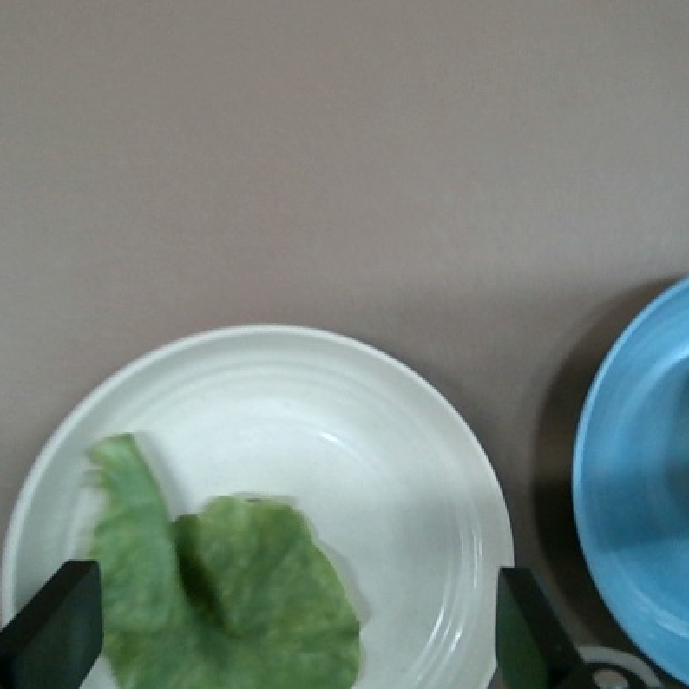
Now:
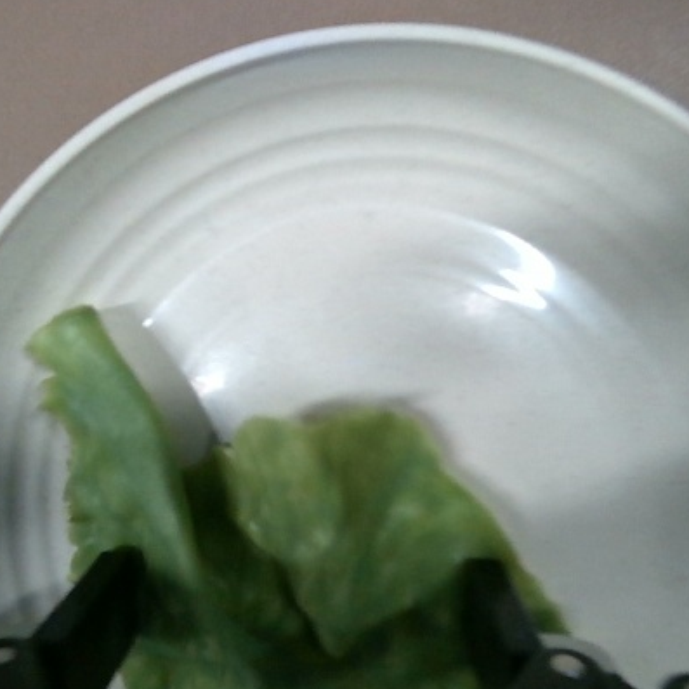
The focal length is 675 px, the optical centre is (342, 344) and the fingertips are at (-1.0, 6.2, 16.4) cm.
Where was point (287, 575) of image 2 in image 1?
[220, 582]
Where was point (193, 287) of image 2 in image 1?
[187, 427]
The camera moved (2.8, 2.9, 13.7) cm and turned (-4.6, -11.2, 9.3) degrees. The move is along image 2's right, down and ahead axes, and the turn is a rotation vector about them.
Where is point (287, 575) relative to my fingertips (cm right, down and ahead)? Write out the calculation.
Match in image 1: (220, 582)
Lens distortion: small
Corrected for the turn = (220, 582) rotated by (4.6, 11.2, -9.3) degrees = (388, 526)
Shift in x = 388 - 287 = 101 px
Pixels from centre = 388 - 342 = 46 px
Depth = (focal length · move right - pixels from centre · move ahead) / shift = (675 · 2.8 - 46 · 13.7) / 101 = (1890 - 630.2) / 101 = 1259.8 / 101 = 12.5 cm
Right of the camera = (x - centre x) · depth / focal length = (287 - 342) · 12.5 / 675 = -1.0 cm
Down from the camera = (y - centre y) · depth / focal length = (575 - 344) · 12.5 / 675 = 4.3 cm
From the fingertips = (right, down, depth) - fingertips = (-1.0, 4.3, 12.5) - (-1.0, 6.2, 16.4) = (0.0, -1.9, -3.9) cm
Between the fingers? no
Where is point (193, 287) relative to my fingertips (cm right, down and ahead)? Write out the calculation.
Match in image 1: (187, 427)
Lens distortion: small
Corrected for the turn = (187, 427) rotated by (4.6, 11.2, -9.3) degrees = (332, 384)
Shift in x = 332 - 193 = 139 px
Pixels from centre = 332 - 342 = -10 px
Depth = (focal length · move right - pixels from centre · move ahead) / shift = (675 · 2.8 - (-10) · 13.7) / 139 = (1890 - (-137)) / 139 = 2027 / 139 = 14.6 cm
Right of the camera = (x - centre x) · depth / focal length = (193 - 342) · 14.6 / 675 = -3.2 cm
Down from the camera = (y - centre y) · depth / focal length = (287 - 344) · 14.6 / 675 = -1.2 cm
From the fingertips = (right, down, depth) - fingertips = (-3.2, -1.2, 14.6) - (-1.0, 6.2, 16.4) = (-2.2, -7.4, -1.8) cm
Between the fingers? no
